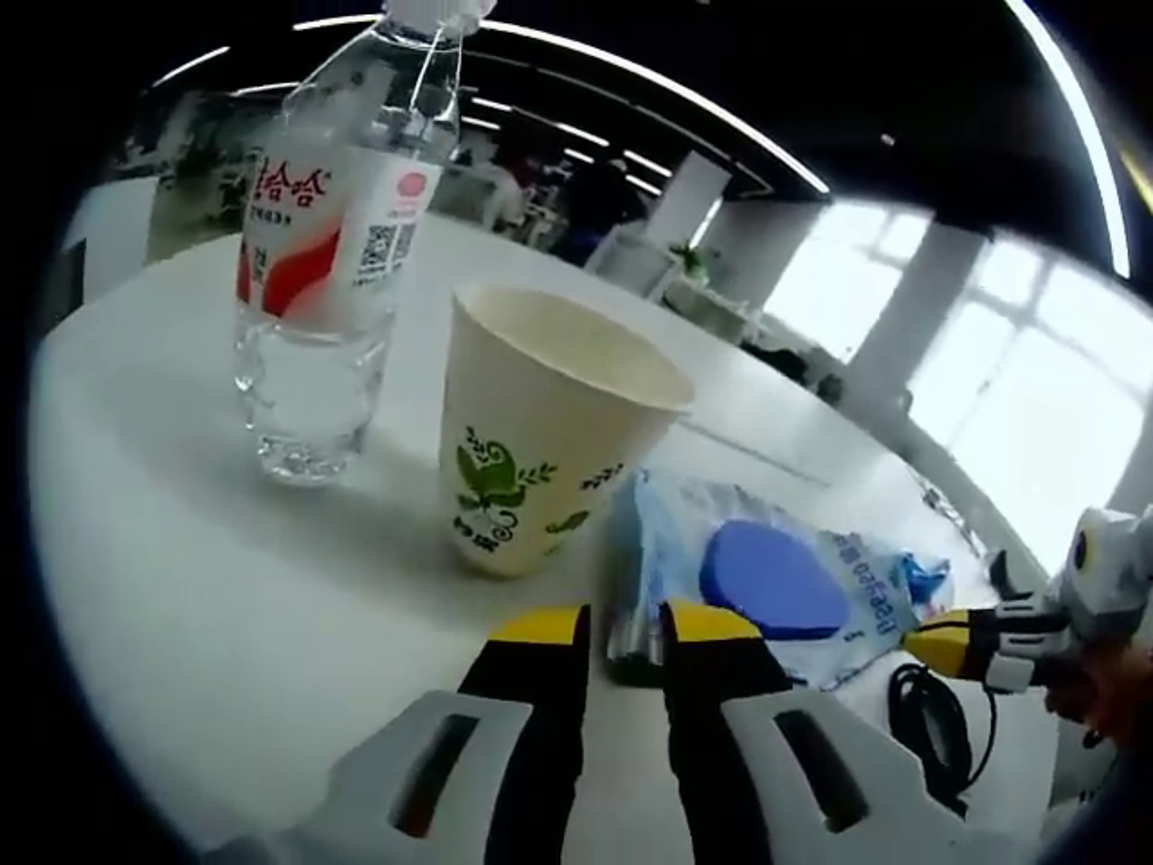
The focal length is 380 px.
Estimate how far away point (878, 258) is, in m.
2.554
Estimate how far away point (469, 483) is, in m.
0.101
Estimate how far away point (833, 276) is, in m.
3.055
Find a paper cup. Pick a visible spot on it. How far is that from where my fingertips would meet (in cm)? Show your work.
Where the fingertips would meet: pixel (607, 589), depth ~ 12.4 cm
Paper cup: pixel (559, 397), depth ~ 8.0 cm
Ahead = object depth - fingertip depth = 8.0 - 12.4 = -4.4 cm
Right of the fingertips ~ -0.9 cm
Down from the fingertips ~ -6.0 cm
Distance = sqrt(ahead**2 + right**2 + down**2) = sqrt((-4.4)**2 + (-0.9)**2 + (-6.0)**2) = 7.5 cm
